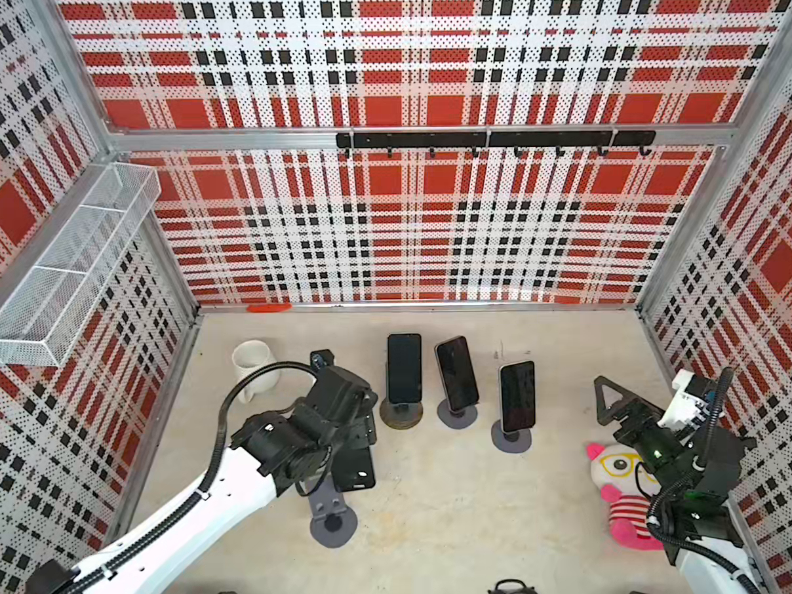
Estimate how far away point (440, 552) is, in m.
0.852
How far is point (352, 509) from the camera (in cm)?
89.8
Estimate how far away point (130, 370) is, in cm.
101.6
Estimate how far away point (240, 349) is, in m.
1.037
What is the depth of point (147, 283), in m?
1.086
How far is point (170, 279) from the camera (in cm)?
114.9
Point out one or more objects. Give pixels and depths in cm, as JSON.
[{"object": "black phone green edge", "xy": [405, 351], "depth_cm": 94.8}, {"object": "black phone right stand", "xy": [517, 411], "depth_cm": 92.2}, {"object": "red round disc", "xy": [255, 307], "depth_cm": 123.6}]
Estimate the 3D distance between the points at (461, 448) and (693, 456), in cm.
47.2
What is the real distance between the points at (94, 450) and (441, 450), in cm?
66.1
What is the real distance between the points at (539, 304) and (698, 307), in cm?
36.7
